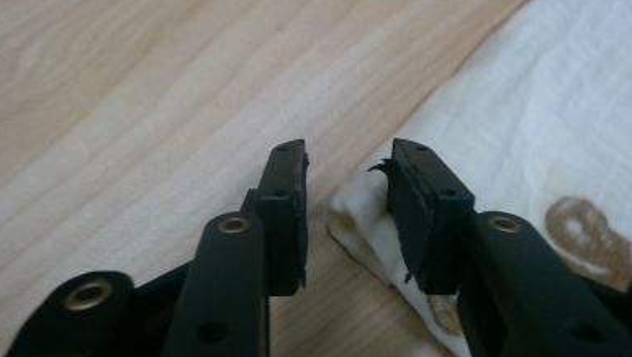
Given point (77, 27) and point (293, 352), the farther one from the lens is point (77, 27).
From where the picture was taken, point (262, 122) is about 4.8 in away.
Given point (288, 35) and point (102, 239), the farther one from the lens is point (288, 35).
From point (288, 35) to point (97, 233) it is 3.7 in.
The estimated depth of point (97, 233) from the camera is 4.2 in.
